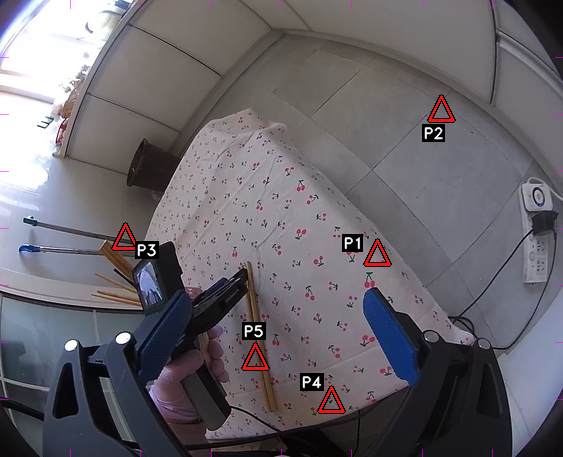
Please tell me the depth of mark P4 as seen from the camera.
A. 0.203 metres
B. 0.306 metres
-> A. 0.203 metres
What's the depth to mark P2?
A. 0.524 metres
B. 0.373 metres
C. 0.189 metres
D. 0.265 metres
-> B. 0.373 metres
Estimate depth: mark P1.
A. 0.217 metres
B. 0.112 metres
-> A. 0.217 metres
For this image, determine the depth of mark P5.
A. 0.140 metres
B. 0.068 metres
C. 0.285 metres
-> C. 0.285 metres
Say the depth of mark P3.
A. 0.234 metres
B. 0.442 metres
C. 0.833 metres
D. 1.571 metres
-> C. 0.833 metres
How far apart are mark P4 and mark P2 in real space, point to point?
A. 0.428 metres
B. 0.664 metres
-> B. 0.664 metres
